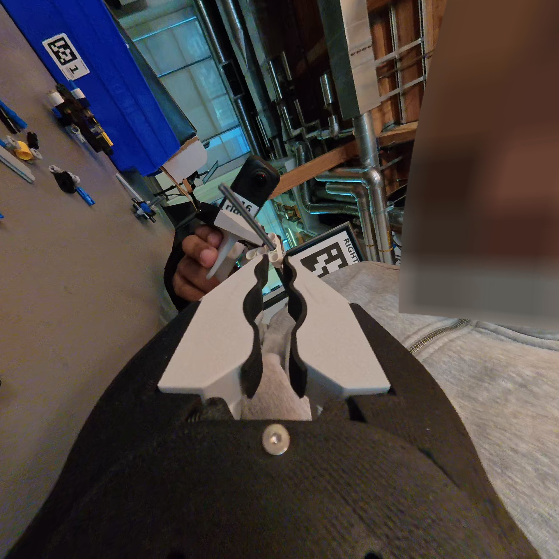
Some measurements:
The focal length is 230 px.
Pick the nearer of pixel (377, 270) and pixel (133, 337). pixel (133, 337)
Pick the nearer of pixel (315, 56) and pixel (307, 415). pixel (307, 415)
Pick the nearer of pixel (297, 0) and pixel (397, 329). pixel (397, 329)
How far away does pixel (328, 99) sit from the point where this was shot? 2.660 m
